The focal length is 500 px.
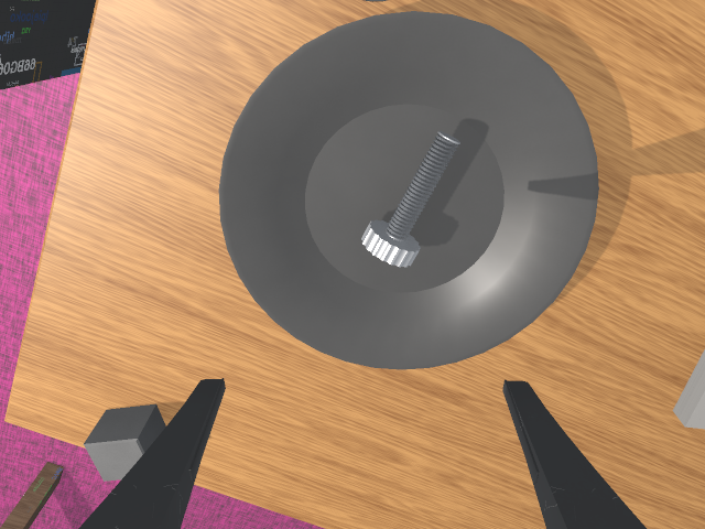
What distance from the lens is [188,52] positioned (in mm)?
234

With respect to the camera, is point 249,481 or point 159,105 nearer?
point 159,105

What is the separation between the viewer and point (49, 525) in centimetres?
162.8

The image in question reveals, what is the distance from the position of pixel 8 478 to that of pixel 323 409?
167.1 centimetres

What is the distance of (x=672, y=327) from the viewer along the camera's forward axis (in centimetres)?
29.3

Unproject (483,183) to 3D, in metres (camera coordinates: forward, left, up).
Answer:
(0.254, -0.066, 0.041)

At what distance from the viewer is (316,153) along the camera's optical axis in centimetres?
24.9

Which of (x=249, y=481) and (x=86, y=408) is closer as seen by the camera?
(x=86, y=408)

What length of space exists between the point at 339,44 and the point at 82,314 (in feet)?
0.714

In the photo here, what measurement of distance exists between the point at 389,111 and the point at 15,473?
5.851 ft

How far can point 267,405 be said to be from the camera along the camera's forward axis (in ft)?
1.082

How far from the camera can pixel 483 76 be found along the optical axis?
0.726ft

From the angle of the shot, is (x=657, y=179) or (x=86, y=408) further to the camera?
(x=86, y=408)

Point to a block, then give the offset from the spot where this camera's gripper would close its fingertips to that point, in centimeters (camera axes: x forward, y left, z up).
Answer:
(122, 439), offset (15.2, 14.2, -6.9)

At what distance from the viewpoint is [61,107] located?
103.0cm

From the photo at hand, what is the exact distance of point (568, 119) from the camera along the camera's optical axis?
22.1cm

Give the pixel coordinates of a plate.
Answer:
(361, 159)

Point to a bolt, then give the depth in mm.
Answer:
(396, 233), 247 mm

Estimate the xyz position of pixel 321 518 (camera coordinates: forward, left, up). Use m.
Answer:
(0.379, 0.023, -0.190)

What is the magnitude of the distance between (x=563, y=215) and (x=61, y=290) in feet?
0.918
